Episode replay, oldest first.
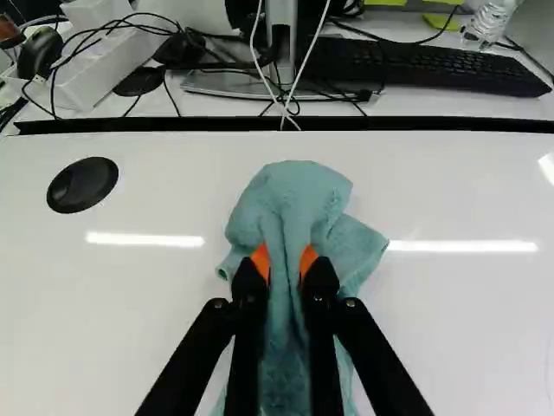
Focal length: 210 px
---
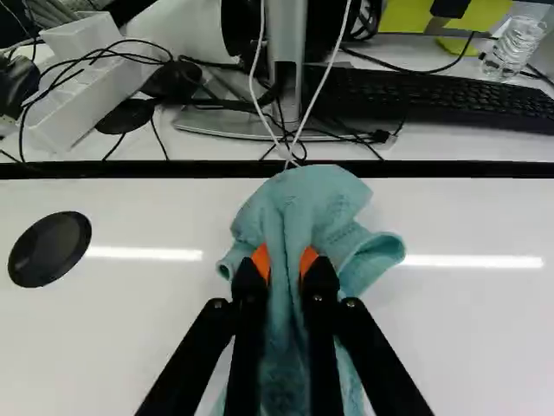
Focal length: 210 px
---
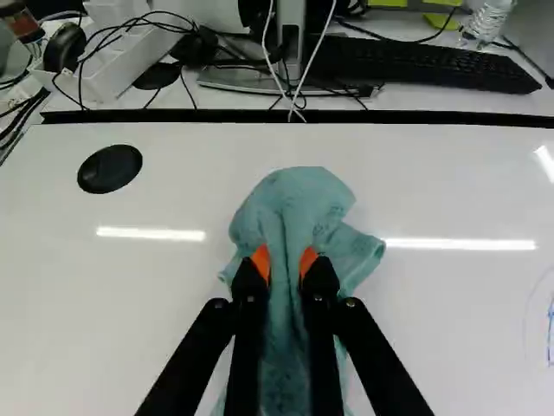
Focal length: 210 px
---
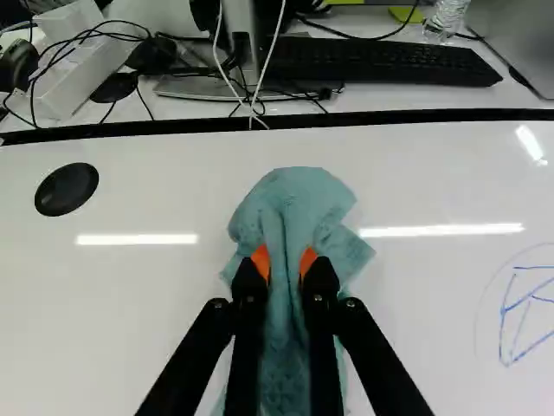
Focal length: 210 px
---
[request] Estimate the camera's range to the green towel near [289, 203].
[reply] 0.153 m
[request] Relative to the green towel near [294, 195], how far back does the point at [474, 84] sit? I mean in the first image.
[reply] 0.184 m
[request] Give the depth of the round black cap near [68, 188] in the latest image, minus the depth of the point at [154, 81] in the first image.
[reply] -0.075 m
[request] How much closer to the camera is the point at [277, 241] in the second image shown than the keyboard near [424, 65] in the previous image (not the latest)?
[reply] 0.217 m
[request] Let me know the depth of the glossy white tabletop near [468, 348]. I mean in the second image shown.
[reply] 0.177 m
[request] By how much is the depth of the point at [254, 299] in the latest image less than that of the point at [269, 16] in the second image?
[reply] 0.075 m
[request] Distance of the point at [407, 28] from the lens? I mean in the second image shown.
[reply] 0.308 m
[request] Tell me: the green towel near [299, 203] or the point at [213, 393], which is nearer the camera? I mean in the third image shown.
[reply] The green towel near [299, 203]
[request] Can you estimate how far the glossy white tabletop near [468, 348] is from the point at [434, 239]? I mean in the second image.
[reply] 0.104 m
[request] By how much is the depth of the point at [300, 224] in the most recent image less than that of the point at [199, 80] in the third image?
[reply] 0.224 m
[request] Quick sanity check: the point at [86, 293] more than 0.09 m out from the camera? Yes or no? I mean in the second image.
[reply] Yes
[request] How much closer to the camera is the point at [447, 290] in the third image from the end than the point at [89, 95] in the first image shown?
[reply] 0.116 m
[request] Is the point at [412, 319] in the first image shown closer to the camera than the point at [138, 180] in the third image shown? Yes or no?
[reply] Yes
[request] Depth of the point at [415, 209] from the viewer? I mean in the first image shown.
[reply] 0.252 m
